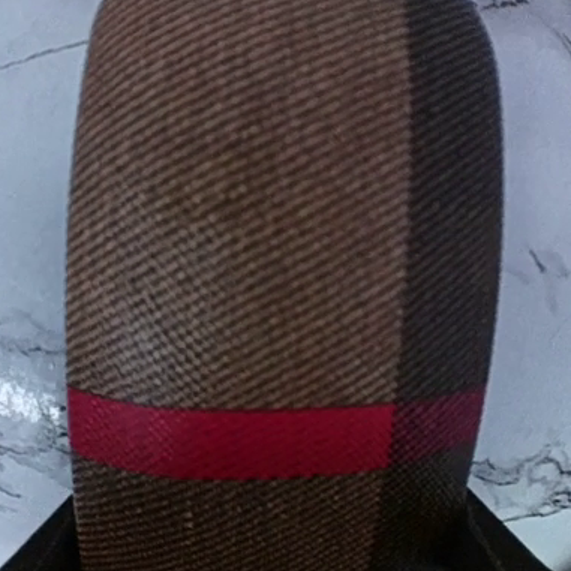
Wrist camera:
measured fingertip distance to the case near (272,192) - 6.7 centimetres
